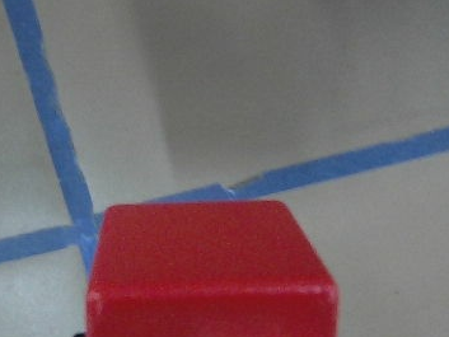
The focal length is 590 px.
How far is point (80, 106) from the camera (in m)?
0.213
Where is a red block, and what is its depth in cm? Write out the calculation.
Location: (213, 296)
Edges: (87, 329), (335, 329)
Apparent size = 335 - 87 = 248 px
Physical size ≈ 5.0 cm
Depth = focal length * physical size / apparent size = 590 * 5.0 / 248 = 11.9 cm
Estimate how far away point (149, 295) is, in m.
0.118
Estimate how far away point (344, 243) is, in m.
0.234
